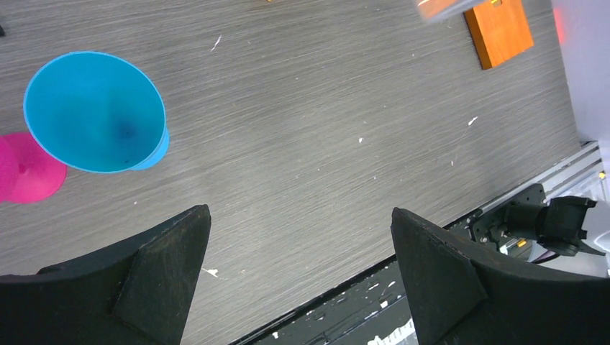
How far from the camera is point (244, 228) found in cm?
41.1

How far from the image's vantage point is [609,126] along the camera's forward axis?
65.2 centimetres

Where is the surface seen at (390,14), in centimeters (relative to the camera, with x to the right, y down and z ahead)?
(13.5, -25.2, 48.7)

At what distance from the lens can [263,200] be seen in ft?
1.377

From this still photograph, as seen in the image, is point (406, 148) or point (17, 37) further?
point (406, 148)

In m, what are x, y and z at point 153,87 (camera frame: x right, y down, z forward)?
(-0.109, -0.062, 0.223)

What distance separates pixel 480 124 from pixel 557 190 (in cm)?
25.2

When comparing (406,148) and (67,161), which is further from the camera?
(406,148)

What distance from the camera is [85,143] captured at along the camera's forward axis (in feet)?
0.864

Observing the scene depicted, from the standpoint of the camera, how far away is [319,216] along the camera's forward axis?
1.471 feet

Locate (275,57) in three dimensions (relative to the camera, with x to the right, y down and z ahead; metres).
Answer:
(-0.041, -0.158, 0.422)

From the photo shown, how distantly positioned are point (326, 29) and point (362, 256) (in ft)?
1.124

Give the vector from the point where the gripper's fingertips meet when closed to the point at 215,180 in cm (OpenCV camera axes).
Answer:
(-11.1, -0.9, 24.8)

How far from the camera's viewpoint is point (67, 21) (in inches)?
13.34

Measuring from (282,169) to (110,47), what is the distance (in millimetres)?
249

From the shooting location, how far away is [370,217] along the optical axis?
1.572 ft

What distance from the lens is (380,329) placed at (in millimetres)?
486

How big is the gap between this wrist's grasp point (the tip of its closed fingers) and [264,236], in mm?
285

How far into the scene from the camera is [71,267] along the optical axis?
7.5 cm

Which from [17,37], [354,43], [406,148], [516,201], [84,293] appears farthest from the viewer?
[516,201]

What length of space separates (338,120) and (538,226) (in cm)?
38.7

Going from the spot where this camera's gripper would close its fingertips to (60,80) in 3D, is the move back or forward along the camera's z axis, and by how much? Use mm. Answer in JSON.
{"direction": "forward", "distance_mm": 71}

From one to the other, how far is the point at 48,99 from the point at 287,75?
276 millimetres

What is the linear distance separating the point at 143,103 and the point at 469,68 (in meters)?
0.529

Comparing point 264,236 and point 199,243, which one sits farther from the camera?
point 264,236

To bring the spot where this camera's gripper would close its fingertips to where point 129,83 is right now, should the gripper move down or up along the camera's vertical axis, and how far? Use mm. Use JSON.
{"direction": "up", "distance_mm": 91}

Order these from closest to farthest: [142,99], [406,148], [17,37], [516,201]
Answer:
1. [142,99]
2. [17,37]
3. [406,148]
4. [516,201]
